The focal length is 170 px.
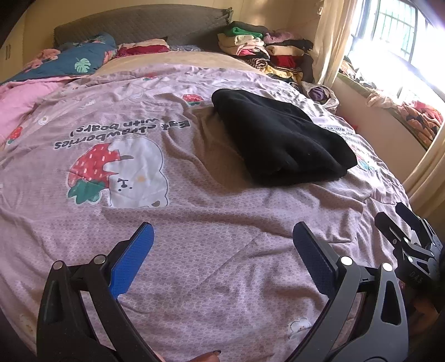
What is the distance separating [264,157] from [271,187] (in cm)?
4.2

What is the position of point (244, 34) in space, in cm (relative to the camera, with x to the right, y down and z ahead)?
(21.8, -137.4, 122.3)

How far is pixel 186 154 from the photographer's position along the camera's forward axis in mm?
237

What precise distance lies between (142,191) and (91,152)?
0.129 metres

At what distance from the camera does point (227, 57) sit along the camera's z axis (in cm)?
121.0

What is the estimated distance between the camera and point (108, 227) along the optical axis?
13.7 centimetres

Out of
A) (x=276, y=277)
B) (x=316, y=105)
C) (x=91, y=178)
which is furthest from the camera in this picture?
(x=316, y=105)

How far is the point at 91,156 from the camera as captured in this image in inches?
8.13

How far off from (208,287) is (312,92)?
5.597 feet

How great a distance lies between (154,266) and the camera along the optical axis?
0.125 m

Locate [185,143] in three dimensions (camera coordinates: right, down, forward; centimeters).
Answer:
(-5.5, -5.2, 25.5)

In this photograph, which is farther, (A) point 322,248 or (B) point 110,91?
(B) point 110,91

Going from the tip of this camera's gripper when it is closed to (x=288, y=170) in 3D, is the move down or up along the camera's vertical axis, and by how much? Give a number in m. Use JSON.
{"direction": "up", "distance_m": 0.044}

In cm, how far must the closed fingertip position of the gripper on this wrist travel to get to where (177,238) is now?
4.9

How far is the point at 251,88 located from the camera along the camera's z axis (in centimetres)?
54.1

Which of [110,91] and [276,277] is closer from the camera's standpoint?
[276,277]

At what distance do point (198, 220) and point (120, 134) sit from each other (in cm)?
20.9

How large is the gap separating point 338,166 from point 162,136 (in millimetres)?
285

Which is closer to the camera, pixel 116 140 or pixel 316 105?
pixel 116 140

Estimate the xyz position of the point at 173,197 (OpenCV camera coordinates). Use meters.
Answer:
(-0.055, 0.022, 0.187)

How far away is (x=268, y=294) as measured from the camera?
12.4 cm

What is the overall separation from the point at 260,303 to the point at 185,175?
16.8cm

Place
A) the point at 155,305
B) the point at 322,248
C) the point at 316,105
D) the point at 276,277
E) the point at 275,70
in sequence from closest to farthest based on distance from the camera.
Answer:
1. the point at 322,248
2. the point at 155,305
3. the point at 276,277
4. the point at 316,105
5. the point at 275,70

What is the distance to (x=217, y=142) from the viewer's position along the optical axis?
0.869 feet

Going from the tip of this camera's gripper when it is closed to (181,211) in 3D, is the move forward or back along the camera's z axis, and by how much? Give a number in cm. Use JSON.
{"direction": "forward", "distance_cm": 3.6}

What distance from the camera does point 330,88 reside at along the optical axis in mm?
1402

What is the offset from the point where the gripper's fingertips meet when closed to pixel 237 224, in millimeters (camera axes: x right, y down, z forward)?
(16, 13, 39)
